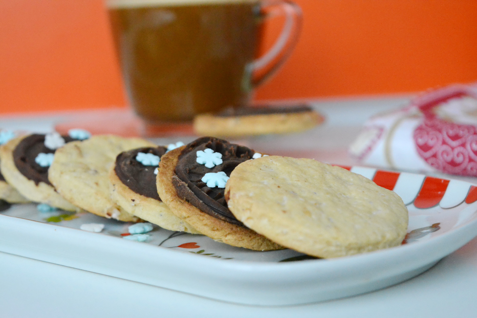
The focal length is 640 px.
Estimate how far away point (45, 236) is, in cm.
19.5
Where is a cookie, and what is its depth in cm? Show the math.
Position in the image: (315, 207)
Opposite edges: (226, 186), (407, 227)
Apparent span = sqrt((407 - 226)**2 + (227 - 186)**2) = 186 px
Real span ~ 5.5 cm
Depth = focal length * real span / apparent span = 640 * 5.5 / 186 = 18.9 cm
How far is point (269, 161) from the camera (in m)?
0.206
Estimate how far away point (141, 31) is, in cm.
33.9
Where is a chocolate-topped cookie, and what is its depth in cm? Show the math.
Position in the image: (257, 120)
Opposite edges: (193, 125), (322, 117)
Apparent span = sqrt((322 - 193)**2 + (125 - 117)**2) = 129 px
Real span ~ 6.5 cm
Depth = focal length * real span / apparent span = 640 * 6.5 / 129 = 32.2 cm
